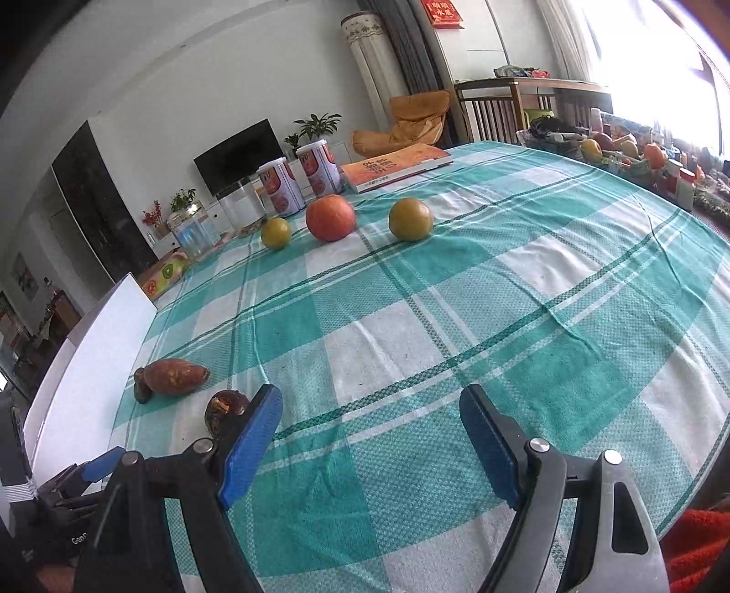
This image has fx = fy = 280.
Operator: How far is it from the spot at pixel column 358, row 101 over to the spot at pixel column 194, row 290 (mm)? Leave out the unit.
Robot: 2822
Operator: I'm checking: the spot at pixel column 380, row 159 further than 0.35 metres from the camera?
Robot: yes
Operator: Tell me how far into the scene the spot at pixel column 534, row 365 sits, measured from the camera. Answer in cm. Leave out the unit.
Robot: 15.1
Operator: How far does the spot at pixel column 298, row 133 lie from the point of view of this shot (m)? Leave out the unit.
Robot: 2.321
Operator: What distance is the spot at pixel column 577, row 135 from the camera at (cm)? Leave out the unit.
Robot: 50.0
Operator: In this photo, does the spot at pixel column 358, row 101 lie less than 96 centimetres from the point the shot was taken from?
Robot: no
